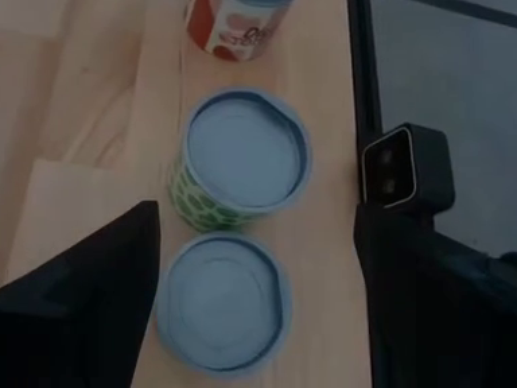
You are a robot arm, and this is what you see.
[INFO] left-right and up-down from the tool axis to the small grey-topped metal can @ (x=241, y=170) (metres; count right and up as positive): (-0.003, -0.025)
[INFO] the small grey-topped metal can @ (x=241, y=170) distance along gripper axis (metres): 0.095
